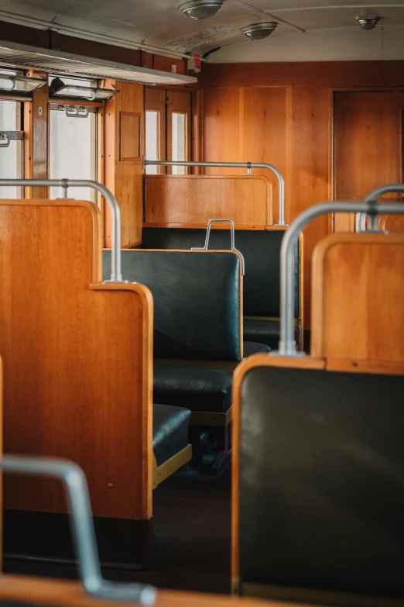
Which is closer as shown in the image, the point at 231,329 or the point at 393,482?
the point at 393,482

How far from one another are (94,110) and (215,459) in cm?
335

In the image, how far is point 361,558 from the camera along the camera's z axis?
6.73 ft

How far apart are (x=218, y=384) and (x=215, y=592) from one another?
1.38 metres

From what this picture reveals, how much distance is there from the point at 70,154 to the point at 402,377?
4669 millimetres

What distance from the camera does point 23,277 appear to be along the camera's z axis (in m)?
3.24

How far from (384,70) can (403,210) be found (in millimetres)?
6666

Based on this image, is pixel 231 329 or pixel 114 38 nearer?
pixel 231 329

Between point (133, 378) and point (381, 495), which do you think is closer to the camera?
point (381, 495)

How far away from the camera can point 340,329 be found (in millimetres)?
2148

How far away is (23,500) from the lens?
323 centimetres

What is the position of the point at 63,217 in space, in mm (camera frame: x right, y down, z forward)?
(-512, -318, 3172)

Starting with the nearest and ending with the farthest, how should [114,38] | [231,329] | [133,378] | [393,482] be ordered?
[393,482]
[133,378]
[231,329]
[114,38]

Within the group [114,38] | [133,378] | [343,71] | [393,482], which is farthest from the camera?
[343,71]

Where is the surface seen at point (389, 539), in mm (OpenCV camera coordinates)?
(446, 560, 2033)

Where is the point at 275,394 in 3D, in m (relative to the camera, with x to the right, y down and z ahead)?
(0.18, 0.23, 2.13)

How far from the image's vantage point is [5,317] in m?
3.27

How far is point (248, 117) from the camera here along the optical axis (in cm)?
852

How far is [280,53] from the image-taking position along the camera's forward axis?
8391 millimetres

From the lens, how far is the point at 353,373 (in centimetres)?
210

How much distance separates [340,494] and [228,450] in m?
2.49

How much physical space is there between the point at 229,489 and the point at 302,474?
6.74 ft

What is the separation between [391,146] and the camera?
335 inches
